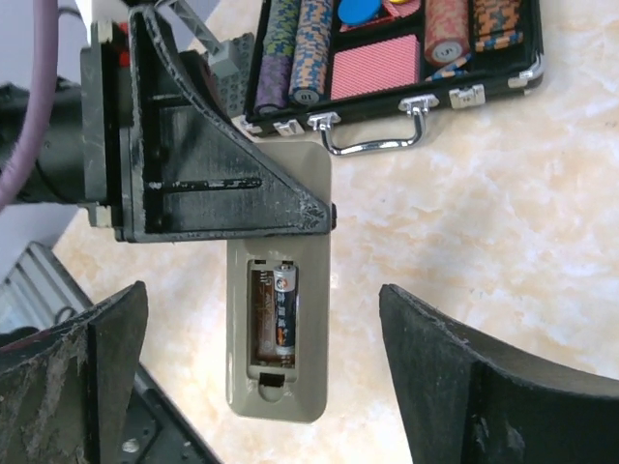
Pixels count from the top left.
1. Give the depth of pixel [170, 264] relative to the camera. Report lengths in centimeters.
Estimated at 50.2 centimeters.
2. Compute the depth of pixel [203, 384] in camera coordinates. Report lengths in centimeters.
42.8 centimeters.
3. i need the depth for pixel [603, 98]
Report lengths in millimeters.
Depth: 368 millimeters.
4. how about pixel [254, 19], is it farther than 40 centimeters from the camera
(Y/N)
Y.
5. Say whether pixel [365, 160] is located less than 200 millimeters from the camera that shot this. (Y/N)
N.
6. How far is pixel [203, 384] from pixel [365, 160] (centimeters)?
They're about 28.7 centimeters apart.
